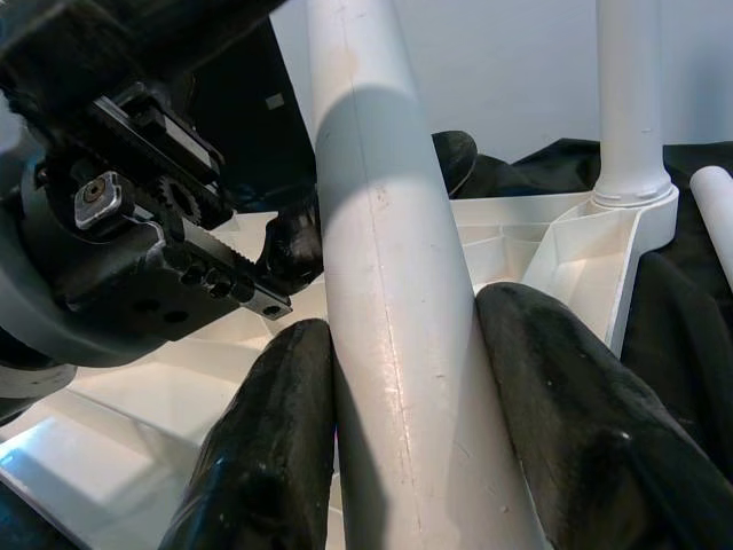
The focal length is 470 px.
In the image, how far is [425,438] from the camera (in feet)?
0.248

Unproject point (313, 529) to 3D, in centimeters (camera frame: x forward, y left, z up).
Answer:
(6.4, 0.7, -3.6)

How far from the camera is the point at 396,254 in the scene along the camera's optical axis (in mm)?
97

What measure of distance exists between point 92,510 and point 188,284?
223mm

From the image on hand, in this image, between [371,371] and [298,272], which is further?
[298,272]

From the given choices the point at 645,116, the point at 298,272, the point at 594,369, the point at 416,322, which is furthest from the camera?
the point at 645,116

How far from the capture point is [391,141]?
0.118 meters

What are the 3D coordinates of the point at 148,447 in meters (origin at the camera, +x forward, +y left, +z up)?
(0.297, 0.140, -0.116)

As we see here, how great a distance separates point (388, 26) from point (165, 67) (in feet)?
0.310

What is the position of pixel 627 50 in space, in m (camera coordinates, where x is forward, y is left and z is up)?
(0.296, -0.166, 0.138)

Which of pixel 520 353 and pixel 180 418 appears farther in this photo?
pixel 180 418

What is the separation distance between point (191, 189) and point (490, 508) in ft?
0.355

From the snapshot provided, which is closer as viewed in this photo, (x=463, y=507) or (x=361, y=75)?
(x=463, y=507)

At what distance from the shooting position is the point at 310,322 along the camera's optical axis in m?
0.098

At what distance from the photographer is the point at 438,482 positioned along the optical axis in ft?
0.236

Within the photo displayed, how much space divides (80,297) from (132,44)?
61 mm

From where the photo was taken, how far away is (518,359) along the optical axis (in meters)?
0.074

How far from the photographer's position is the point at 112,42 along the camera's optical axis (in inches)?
2.80

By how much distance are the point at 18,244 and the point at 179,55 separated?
0.207 feet

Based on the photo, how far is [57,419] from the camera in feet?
1.088

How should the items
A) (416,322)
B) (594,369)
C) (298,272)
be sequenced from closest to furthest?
(594,369)
(416,322)
(298,272)

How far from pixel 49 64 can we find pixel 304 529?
7.8 cm

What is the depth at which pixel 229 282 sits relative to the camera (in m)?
0.113
